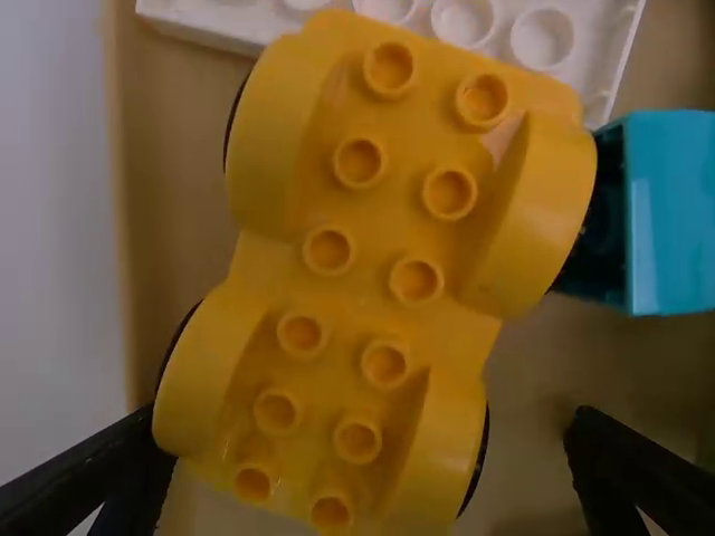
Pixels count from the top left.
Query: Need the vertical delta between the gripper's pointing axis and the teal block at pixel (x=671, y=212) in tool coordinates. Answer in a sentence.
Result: Go 51 millimetres up.
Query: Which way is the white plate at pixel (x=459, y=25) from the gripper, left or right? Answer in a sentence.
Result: The answer is right.
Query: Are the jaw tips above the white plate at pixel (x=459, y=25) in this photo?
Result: No.
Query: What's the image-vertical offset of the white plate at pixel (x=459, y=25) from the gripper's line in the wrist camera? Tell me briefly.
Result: 79 millimetres up.
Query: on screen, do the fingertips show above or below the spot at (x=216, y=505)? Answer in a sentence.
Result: The fingertips appear above the spot at (x=216, y=505) in the picture.
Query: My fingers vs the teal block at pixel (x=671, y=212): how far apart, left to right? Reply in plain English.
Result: 49 millimetres right to line up with the teal block at pixel (x=671, y=212).
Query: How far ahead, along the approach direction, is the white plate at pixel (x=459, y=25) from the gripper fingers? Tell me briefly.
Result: Around 30 millimetres to go.
